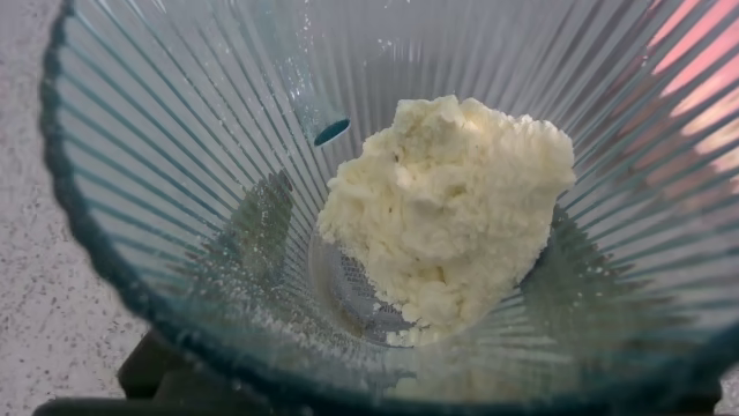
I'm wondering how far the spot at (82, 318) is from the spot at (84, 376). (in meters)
Somewhere around 0.031 m.

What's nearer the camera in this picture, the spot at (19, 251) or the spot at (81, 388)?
Looks like the spot at (81, 388).

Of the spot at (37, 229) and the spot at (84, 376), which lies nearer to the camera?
It's the spot at (84, 376).

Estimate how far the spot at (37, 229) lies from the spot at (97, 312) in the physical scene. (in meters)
That's roughly 0.078 m.

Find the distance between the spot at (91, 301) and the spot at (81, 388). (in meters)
About 0.046 m, straight-line.

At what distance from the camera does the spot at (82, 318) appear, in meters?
I'd estimate 0.210 m.

